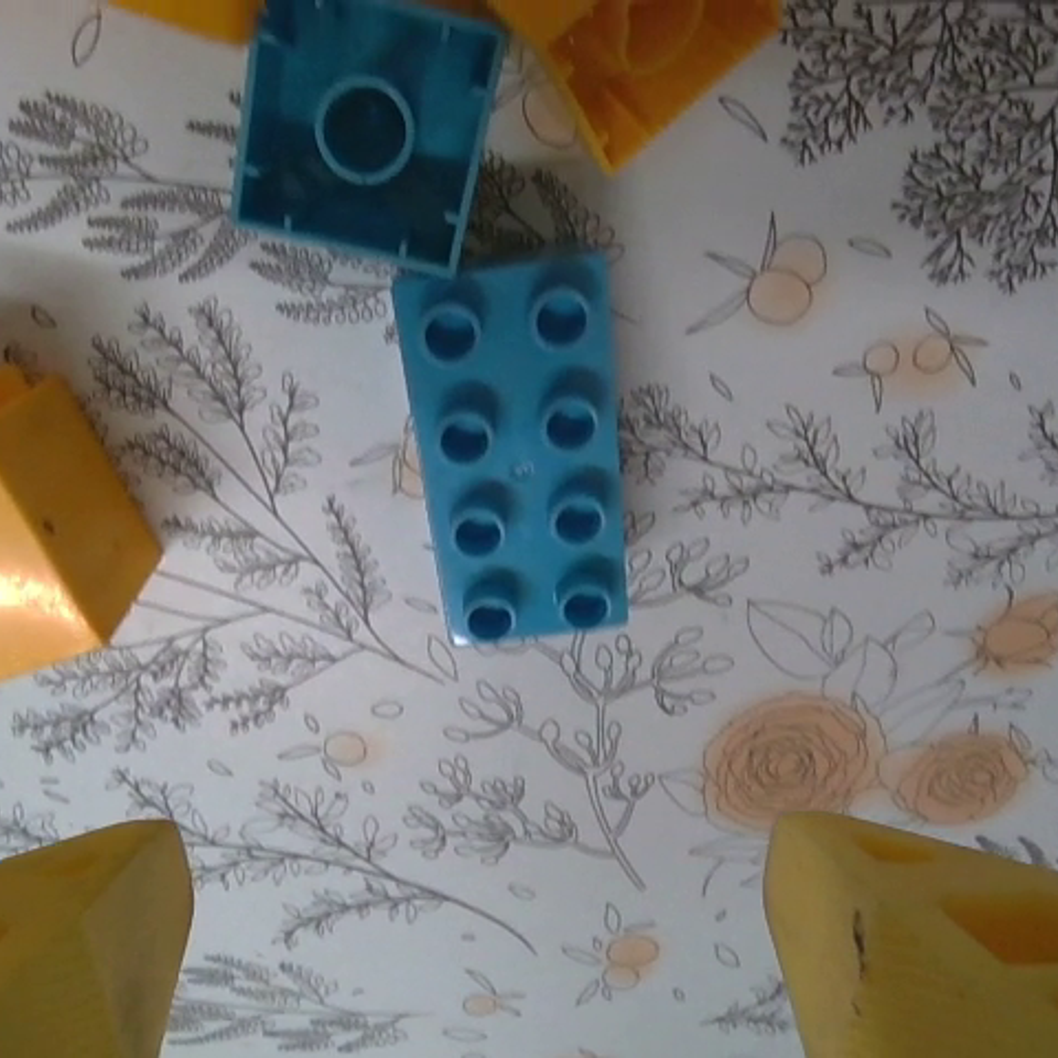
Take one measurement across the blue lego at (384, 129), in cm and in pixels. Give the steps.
True span ≈ 3.1 cm
Edge pixels: (245, 99), (482, 151)
Span in pixels = √((482 - 245)² + (151 - 99)²) = 243 px
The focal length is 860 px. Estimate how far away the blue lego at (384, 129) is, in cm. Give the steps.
Depth = focal length × true span / span in pixels = 860 × 3.1 / 243 = 11.0 cm
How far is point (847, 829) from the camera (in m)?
0.08
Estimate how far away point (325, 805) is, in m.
0.19
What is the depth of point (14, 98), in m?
0.13
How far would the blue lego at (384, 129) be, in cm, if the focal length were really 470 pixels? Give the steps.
Depth = focal length × true span / span in pixels = 470 × 3.1 / 243 = 6.0 cm
